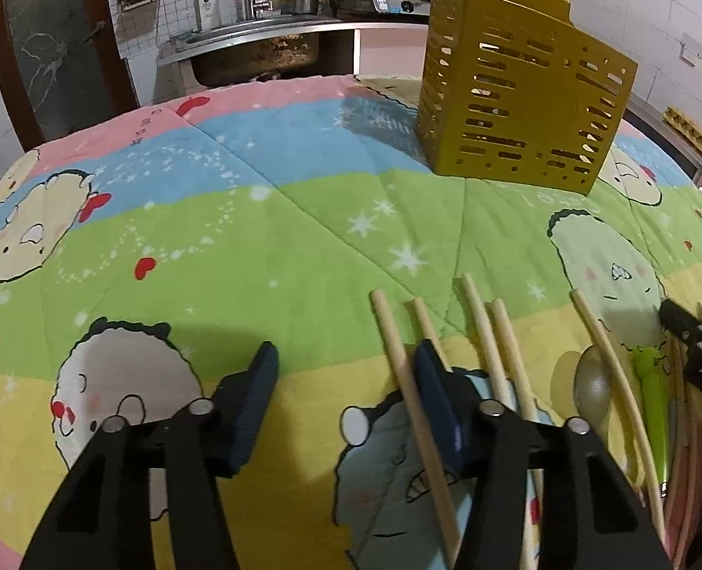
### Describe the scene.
A black gripper is held over a colorful quilted cloth printed with cartoon characters. Several wooden sticks, a spoon and a green-handled item lie on the right, with a gold-colored perforated holder behind them. A sink and counter are visible in the background.

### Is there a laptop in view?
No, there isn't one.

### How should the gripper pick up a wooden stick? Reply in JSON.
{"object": "wooden stick", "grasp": "pinch near the middle, with fingers across its width", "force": "gentle but firm", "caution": "avoid catching neighboring sticks"}

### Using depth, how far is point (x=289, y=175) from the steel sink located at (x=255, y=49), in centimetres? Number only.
85.7

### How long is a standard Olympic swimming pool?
An Olympic swimming pool is 50 meters long.

